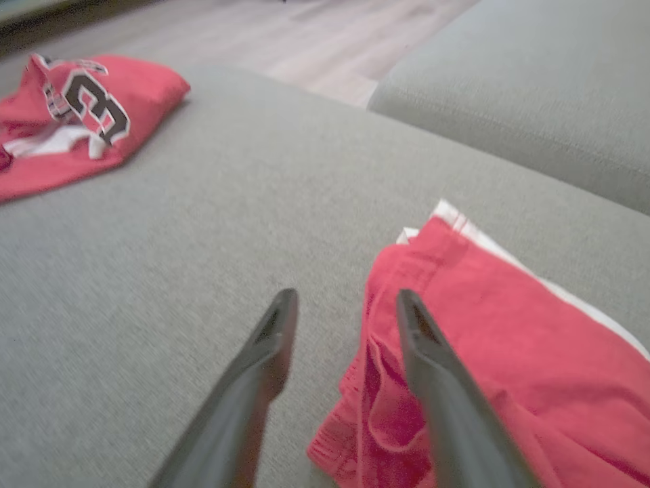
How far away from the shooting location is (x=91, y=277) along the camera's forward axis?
244mm

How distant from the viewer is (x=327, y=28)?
1600 mm

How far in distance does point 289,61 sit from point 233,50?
0.262 metres

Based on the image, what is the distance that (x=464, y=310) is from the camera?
6.42 inches

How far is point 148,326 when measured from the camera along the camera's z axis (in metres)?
0.215

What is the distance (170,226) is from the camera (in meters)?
0.269

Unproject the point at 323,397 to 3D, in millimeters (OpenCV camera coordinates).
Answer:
(-1, 84, 176)

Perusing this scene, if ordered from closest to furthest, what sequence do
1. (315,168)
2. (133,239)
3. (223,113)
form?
(133,239)
(315,168)
(223,113)

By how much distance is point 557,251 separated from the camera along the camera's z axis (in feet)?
0.776

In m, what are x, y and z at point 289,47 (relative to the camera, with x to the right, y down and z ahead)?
(-0.147, -0.822, 1.468)

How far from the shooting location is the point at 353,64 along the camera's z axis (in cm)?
134.9

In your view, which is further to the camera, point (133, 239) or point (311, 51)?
point (311, 51)

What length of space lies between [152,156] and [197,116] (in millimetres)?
79

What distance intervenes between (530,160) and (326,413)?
41.9 cm

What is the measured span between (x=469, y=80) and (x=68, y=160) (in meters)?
0.494

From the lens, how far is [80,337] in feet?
0.707

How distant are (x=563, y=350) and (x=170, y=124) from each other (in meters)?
0.398

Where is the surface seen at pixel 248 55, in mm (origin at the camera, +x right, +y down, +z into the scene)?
(-306, -761, 1422)

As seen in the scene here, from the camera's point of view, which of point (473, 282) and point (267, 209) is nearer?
point (473, 282)

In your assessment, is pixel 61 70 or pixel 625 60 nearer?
pixel 61 70

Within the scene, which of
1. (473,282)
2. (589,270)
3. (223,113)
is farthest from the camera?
(223,113)

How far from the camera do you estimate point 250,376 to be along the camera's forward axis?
78mm

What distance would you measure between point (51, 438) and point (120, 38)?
6.280 ft
